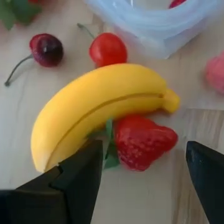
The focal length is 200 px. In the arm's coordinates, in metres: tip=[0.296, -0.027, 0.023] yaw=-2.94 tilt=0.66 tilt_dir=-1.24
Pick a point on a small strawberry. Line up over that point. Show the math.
Small strawberry: pixel (142, 140)
Going straight down, the gripper lands at: (145, 148)
Gap right in the image: about -0.002 m
Gap up in the image: about 0.005 m
Image right, in the arm's axes = (cos(yaw), sin(yaw)) = (cos(-2.94), sin(-2.94)) = (-0.980, -0.200)
Image up, in the arm's axes = (-sin(yaw), cos(yaw)) = (0.200, -0.980)
Move = gap right * image right + gap up * image up = -0.002 * (-0.980, -0.200) + 0.005 * (0.200, -0.980) = (0.003, -0.004) m
Goal = tip + move = (0.296, -0.027) + (0.003, -0.004) = (0.299, -0.031) m
Distance to move = sqrt(0.003^2 + (-0.004)^2) = 0.005 m
Lined up to begin with (within 0.02 m)? 0.005 < 0.02, so yes
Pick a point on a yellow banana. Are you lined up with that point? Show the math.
Yellow banana: pixel (97, 109)
Going straight down, the gripper lands at: (145, 148)
Gap right in the image: about -0.025 m
Gap up in the image: about 0.021 m
Image right, in the arm's axes = (cos(yaw), sin(yaw)) = (cos(-2.94), sin(-2.94)) = (-0.980, -0.200)
Image up, in the arm's axes = (-sin(yaw), cos(yaw)) = (0.200, -0.980)
Move = gap right * image right + gap up * image up = -0.025 * (-0.980, -0.200) + 0.021 * (0.200, -0.980) = (0.029, -0.016) m
Goal = tip + move = (0.296, -0.027) + (0.029, -0.016) = (0.325, -0.043) m
Distance to move = sqrt(0.029^2 + (-0.016)^2) = 0.033 m
Lined up (within 0.02 m)? 0.033 >= 0.02, so no
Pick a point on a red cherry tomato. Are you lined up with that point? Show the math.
Red cherry tomato: pixel (108, 48)
Going straight down, the gripper lands at: (145, 148)
Gap right in the image: about -0.022 m
Gap up in the image: about 0.067 m
Image right, in the arm's axes = (cos(yaw), sin(yaw)) = (cos(-2.94), sin(-2.94)) = (-0.980, -0.200)
Image up, in the arm's axes = (-sin(yaw), cos(yaw)) = (0.200, -0.980)
Move = gap right * image right + gap up * image up = -0.022 * (-0.980, -0.200) + 0.067 * (0.200, -0.980) = (0.035, -0.061) m
Goal = tip + move = (0.296, -0.027) + (0.035, -0.061) = (0.331, -0.088) m
Distance to move = sqrt(0.035^2 + (-0.061)^2) = 0.070 m
Lined up (within 0.02 m)? 0.070 >= 0.02, so no
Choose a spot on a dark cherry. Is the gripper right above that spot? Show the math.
Dark cherry: pixel (47, 49)
Going straight down, the gripper lands at: (145, 148)
Gap right in the image: about -0.065 m
Gap up in the image: about 0.070 m
Image right, in the arm's axes = (cos(yaw), sin(yaw)) = (cos(-2.94), sin(-2.94)) = (-0.980, -0.200)
Image up, in the arm's axes = (-sin(yaw), cos(yaw)) = (0.200, -0.980)
Move = gap right * image right + gap up * image up = -0.065 * (-0.980, -0.200) + 0.070 * (0.200, -0.980) = (0.078, -0.056) m
Goal = tip + move = (0.296, -0.027) + (0.078, -0.056) = (0.374, -0.083) m
Distance to move = sqrt(0.078^2 + (-0.056)^2) = 0.096 m
Lined up (within 0.02 m)? 0.096 >= 0.02, so no
